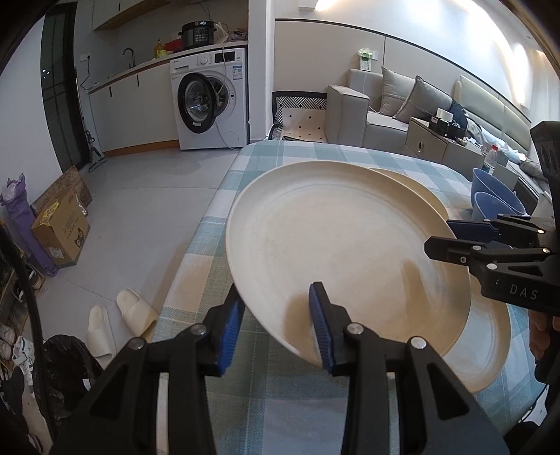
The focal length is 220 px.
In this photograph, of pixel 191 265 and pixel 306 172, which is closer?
pixel 306 172

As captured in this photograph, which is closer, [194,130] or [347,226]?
[347,226]

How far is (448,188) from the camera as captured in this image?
1.325 feet

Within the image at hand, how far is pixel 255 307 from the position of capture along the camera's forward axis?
0.350ft

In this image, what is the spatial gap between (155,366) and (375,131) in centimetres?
152.6

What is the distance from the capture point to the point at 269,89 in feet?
4.91

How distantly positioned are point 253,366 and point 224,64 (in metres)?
1.67

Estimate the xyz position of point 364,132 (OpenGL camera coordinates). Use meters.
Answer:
(0.579, 0.664, -1.243)

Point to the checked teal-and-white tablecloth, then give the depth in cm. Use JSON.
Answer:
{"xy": [265, 391], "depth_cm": 14.0}

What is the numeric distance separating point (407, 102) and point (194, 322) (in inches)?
74.48

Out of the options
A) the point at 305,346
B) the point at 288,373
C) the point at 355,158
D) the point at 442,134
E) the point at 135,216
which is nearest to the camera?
the point at 305,346

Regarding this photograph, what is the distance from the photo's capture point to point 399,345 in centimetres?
6.8

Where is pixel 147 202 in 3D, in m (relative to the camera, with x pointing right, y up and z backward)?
(-0.792, 0.179, -1.122)

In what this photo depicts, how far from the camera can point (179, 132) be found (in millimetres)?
1512

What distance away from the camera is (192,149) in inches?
65.88

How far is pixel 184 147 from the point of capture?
161.5 centimetres

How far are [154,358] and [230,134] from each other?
1.71 m

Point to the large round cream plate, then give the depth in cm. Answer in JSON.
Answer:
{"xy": [335, 252], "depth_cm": 16.0}

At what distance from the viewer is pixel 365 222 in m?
0.18
